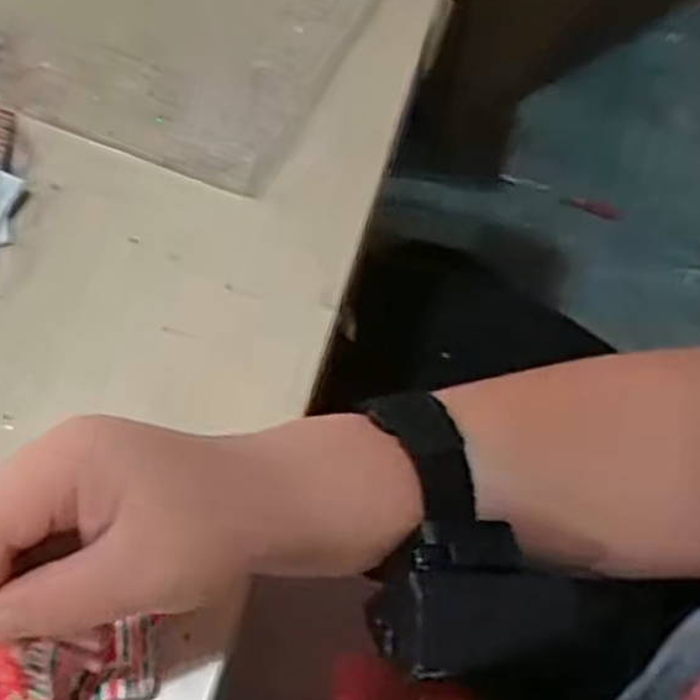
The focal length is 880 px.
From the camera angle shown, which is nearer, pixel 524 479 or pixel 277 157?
pixel 524 479

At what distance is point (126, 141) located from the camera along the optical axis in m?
0.431

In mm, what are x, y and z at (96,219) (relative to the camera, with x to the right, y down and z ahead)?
(-122, -63, 410)

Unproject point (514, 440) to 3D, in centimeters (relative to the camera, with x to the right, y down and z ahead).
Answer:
(6.3, 3.5, 36.2)

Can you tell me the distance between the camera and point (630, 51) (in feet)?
4.548

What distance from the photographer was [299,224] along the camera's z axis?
41.3 cm

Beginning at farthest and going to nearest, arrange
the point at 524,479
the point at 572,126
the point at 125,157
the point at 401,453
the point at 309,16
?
1. the point at 572,126
2. the point at 309,16
3. the point at 125,157
4. the point at 524,479
5. the point at 401,453

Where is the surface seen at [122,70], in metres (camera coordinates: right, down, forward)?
(-0.121, -0.148, 0.450)

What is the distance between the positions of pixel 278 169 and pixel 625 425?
0.640ft

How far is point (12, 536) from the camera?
254mm

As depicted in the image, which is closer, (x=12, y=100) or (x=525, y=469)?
(x=525, y=469)

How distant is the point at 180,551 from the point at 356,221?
0.642ft

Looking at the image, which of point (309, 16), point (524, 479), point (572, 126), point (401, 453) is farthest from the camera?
point (572, 126)

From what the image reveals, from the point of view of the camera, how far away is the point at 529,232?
1.239m

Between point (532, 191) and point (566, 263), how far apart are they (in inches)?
4.25

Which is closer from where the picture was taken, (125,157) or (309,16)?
(125,157)

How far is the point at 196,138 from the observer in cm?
43.3

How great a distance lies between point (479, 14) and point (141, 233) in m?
1.147

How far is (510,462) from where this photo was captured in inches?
14.24

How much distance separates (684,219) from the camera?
122.8 cm

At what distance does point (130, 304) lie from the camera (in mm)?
387

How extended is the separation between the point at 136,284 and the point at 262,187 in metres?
0.079

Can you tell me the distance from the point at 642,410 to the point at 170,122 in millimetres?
256
